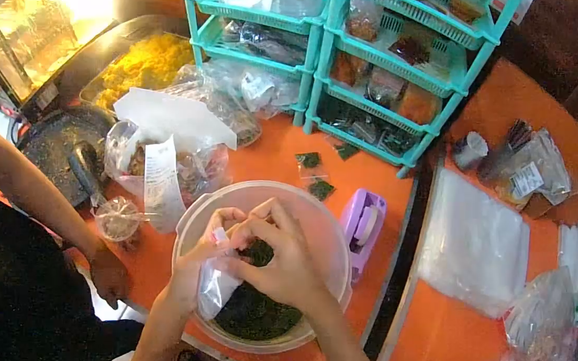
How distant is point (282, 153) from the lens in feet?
2.649

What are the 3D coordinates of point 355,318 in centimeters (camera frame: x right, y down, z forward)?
(15.8, 29.3, 65.3)

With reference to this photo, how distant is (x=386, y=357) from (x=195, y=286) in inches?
16.14

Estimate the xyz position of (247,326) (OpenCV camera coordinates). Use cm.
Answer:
(-7.2, 27.7, 56.4)

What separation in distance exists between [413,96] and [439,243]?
1.070 ft

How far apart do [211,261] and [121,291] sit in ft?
1.077

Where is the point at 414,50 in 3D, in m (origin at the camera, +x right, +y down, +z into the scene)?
(0.297, -0.298, 0.657)

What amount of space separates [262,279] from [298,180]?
0.442 meters

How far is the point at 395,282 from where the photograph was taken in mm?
690

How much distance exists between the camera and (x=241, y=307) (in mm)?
577

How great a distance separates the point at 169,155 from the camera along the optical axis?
60.8 centimetres

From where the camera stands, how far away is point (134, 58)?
2.810 feet

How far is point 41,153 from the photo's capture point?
68.1 cm

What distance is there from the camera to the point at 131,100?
60.3 cm

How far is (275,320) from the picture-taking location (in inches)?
22.33

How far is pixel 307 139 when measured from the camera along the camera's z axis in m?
0.845

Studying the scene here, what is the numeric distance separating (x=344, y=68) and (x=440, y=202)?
388 millimetres

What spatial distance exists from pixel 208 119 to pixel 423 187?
57.6 centimetres
